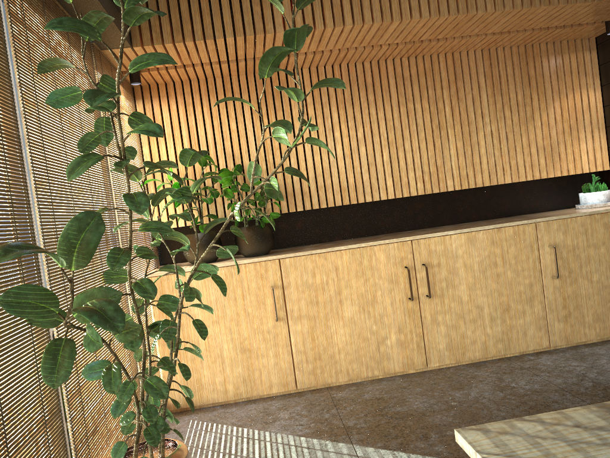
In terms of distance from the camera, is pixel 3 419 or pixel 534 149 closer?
pixel 3 419

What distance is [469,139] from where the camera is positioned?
18.2ft

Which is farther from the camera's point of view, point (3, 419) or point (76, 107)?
point (76, 107)

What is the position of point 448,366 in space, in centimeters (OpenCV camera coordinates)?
(136, 130, 499)

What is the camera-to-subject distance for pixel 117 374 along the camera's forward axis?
2452mm

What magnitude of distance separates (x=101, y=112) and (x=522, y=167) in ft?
13.7

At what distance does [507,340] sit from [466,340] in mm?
404

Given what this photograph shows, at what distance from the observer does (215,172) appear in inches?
208

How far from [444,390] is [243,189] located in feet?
8.10

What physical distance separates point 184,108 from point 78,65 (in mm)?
1823

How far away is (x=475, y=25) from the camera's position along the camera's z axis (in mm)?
4692

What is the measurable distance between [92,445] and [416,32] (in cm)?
401

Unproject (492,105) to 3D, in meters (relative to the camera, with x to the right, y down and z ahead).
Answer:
(1.97, -1.30, 5.57)

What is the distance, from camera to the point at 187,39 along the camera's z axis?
13.5 feet

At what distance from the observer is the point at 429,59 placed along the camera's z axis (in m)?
5.48

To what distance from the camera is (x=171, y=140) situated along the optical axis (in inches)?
206

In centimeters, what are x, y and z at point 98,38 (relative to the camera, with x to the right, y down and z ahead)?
(-81, -75, 208)

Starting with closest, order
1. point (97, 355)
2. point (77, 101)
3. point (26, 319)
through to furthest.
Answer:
1. point (26, 319)
2. point (77, 101)
3. point (97, 355)

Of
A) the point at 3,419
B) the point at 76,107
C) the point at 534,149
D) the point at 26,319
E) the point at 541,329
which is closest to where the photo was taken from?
the point at 3,419

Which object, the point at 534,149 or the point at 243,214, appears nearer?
the point at 243,214

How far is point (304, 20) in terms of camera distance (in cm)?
425

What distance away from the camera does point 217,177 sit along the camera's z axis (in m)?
3.45

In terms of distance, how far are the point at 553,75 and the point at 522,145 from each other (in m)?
0.82
